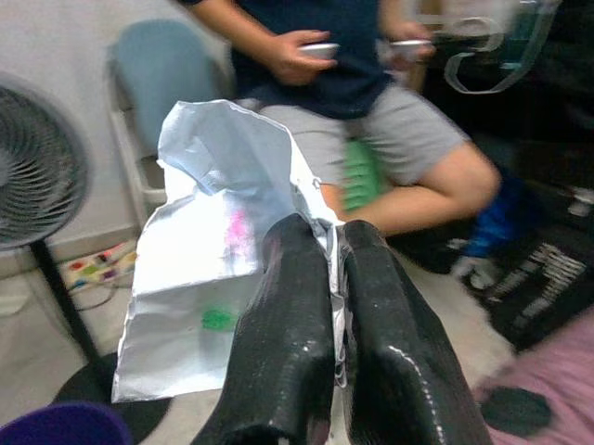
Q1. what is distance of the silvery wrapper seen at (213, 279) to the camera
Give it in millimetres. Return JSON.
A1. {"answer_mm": 109}

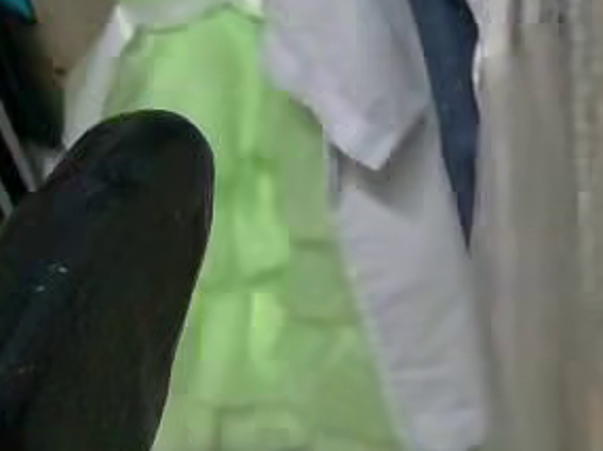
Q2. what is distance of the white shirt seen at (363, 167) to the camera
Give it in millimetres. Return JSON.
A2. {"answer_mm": 495}

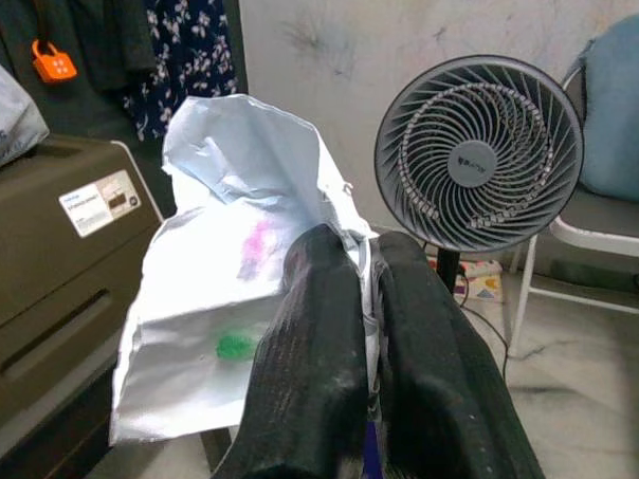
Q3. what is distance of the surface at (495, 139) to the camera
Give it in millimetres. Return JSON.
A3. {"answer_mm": 542}

